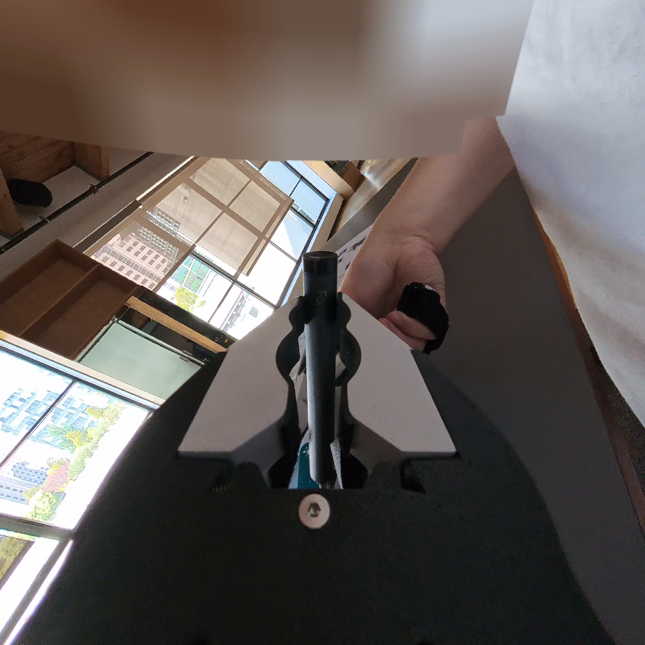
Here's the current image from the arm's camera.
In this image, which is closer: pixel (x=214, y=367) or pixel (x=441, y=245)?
pixel (x=214, y=367)

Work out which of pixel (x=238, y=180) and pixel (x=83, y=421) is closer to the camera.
pixel (x=83, y=421)

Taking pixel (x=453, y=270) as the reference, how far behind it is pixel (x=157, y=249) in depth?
about 3.32 meters

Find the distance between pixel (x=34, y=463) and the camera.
about 2.48 meters

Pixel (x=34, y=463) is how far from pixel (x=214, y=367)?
about 3.76 meters

